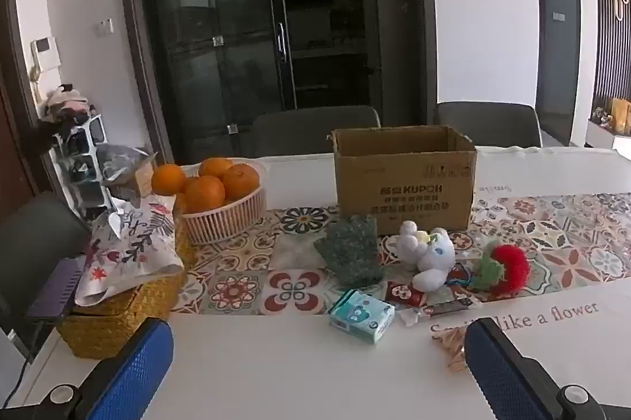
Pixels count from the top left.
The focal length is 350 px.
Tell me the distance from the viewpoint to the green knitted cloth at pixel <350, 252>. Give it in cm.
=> Somewhere near 52.0 centimeters.
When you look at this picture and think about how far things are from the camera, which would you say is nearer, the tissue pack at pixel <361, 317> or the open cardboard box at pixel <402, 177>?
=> The tissue pack is nearer.
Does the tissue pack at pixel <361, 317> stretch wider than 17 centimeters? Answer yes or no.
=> no
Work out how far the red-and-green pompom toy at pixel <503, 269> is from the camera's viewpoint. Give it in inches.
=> About 16.9 inches.
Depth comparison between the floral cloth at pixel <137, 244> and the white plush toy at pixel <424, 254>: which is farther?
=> That's the white plush toy.
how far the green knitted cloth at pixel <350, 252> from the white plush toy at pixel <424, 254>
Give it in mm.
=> I'd say 110 millimeters.
